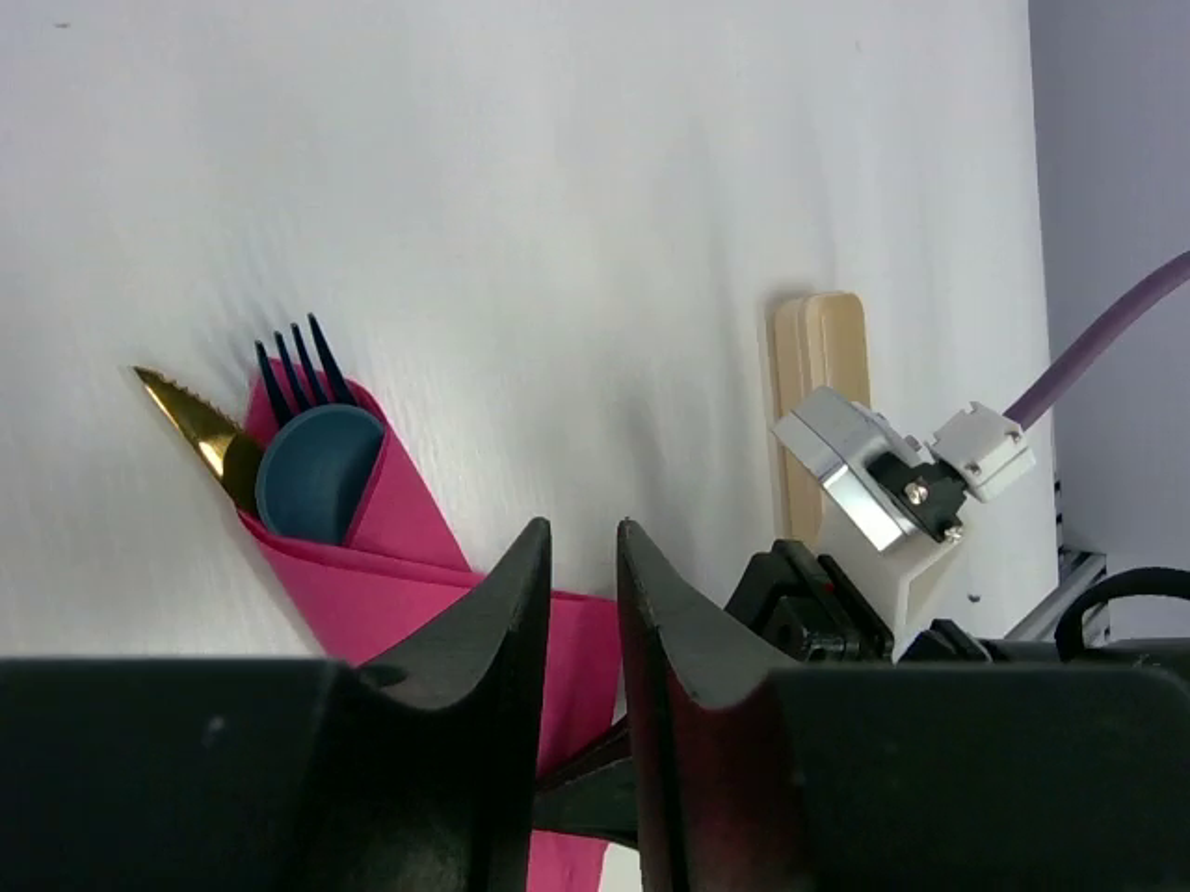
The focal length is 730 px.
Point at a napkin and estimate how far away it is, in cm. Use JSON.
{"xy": [365, 593], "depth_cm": 21.8}
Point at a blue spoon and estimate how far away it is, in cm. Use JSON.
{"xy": [317, 465], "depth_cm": 20.5}
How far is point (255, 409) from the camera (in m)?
0.201
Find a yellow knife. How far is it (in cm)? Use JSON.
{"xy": [229, 454], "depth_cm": 19.4}
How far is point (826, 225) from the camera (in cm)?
37.0
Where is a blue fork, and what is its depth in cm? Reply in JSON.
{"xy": [341, 394], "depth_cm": 21.2}
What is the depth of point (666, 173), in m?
0.298
